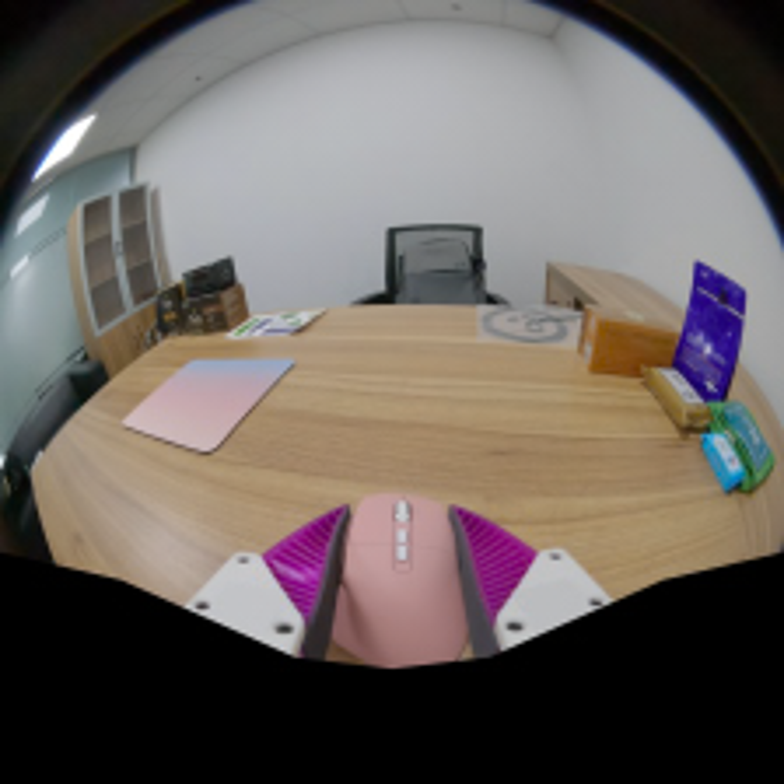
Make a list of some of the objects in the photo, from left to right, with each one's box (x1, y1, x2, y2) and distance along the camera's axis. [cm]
1. pink blue mouse pad: [122, 360, 294, 452], 35.8 cm
2. brown cardboard box: [182, 284, 248, 336], 62.1 cm
3. black mesh office chair: [354, 224, 508, 304], 124.4 cm
4. black bag: [396, 238, 486, 304], 111.5 cm
5. brown cardboard box: [578, 304, 679, 378], 31.4 cm

